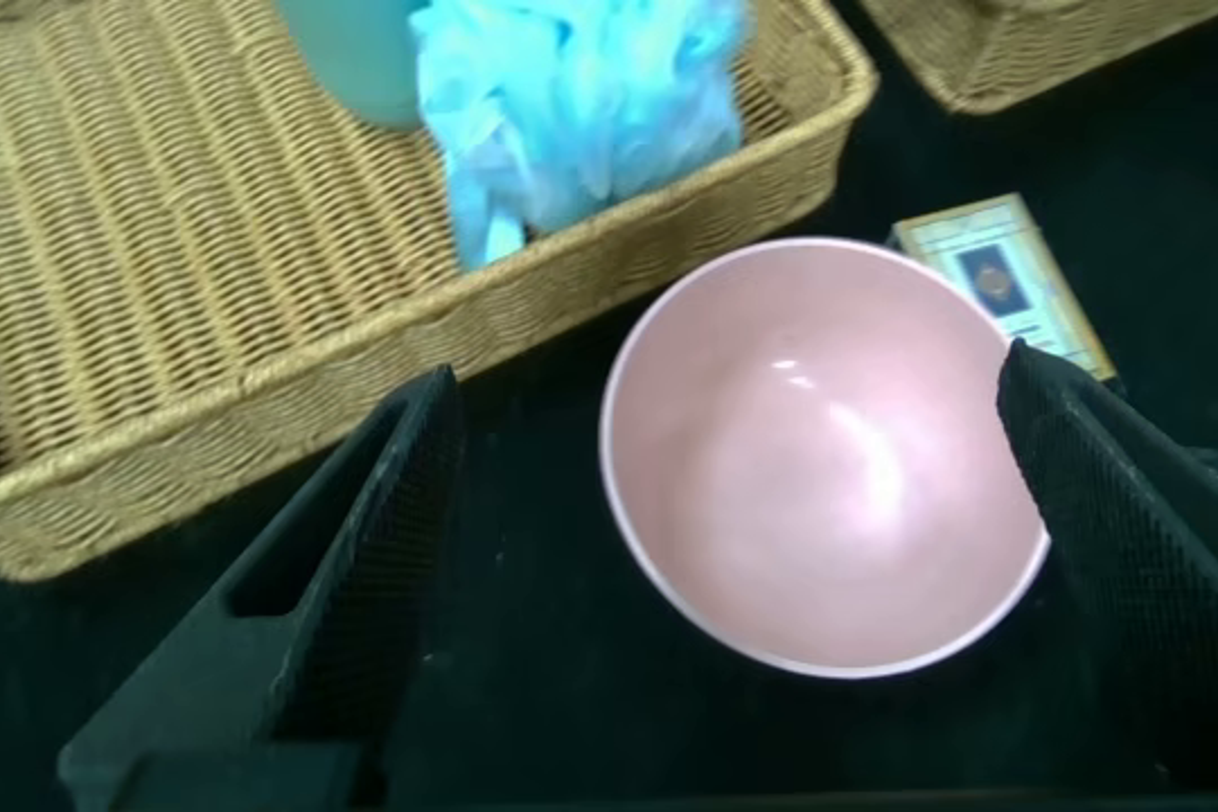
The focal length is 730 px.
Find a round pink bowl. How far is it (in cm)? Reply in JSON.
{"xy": [833, 461], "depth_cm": 29.6}
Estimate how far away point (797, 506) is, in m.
0.29
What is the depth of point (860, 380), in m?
0.29
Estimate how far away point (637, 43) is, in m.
0.25
